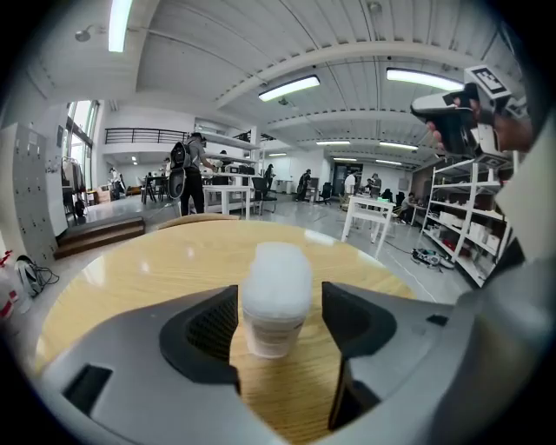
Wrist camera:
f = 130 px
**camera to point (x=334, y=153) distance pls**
around 531.3 cm

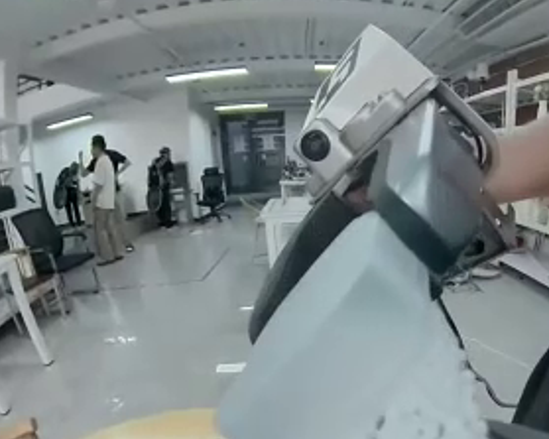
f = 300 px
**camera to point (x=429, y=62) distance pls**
around 458.1 cm

